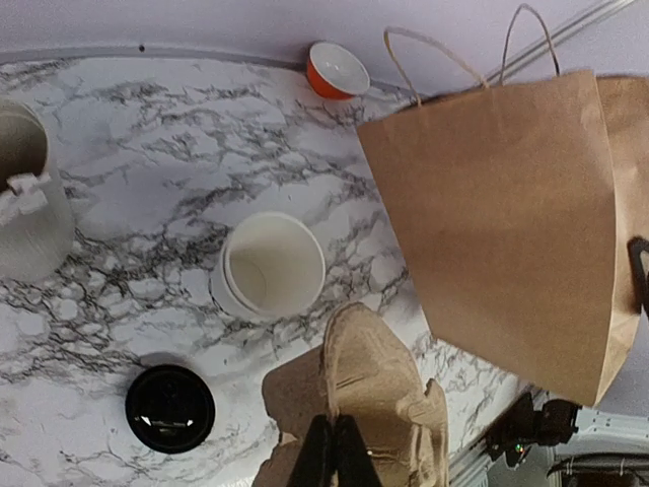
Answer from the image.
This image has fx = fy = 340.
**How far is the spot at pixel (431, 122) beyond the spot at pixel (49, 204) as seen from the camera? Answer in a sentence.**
Along the optical axis, the spot at pixel (431, 122) lies beyond the spot at pixel (49, 204) by 3.9 inches.

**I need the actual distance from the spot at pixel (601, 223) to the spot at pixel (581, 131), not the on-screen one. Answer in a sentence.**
The direct distance between the spot at pixel (601, 223) and the spot at pixel (581, 131) works out to 2.9 inches.

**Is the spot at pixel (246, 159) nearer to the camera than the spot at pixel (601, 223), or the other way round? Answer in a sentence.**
Comparing how far the spot at pixel (601, 223) and the spot at pixel (246, 159) are from the camera, the nearer is the spot at pixel (601, 223).

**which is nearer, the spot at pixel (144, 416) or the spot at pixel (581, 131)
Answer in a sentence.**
From the camera's viewpoint, the closer of the spot at pixel (144, 416) and the spot at pixel (581, 131) is the spot at pixel (581, 131).

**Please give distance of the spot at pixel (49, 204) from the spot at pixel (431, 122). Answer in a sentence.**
A straight line from the spot at pixel (49, 204) to the spot at pixel (431, 122) would be 13.0 inches long.

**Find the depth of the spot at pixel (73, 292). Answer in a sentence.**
The z-distance from the camera to the spot at pixel (73, 292) is 11.0 inches.

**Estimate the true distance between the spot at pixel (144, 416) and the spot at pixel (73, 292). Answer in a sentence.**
The real-world distance between the spot at pixel (144, 416) and the spot at pixel (73, 292) is approximately 5.6 inches.

